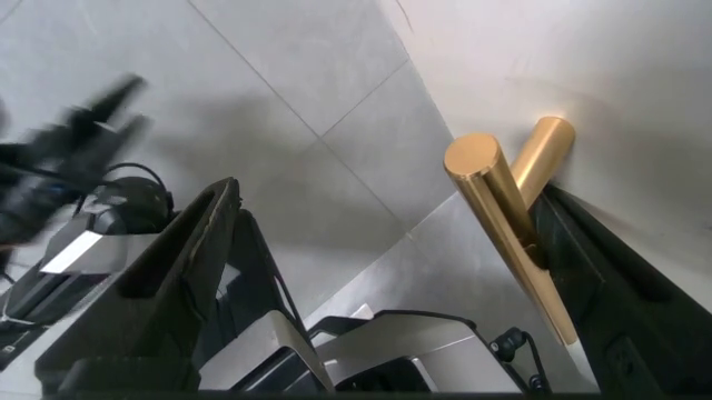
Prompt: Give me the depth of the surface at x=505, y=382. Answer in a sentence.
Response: That's 54.2 cm.

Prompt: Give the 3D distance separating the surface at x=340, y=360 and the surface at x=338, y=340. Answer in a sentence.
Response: The distance is about 3.8 cm.

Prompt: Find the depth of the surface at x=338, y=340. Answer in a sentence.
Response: Its depth is about 65.8 cm.

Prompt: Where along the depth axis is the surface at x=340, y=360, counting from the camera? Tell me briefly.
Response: 62.8 cm, roughly.

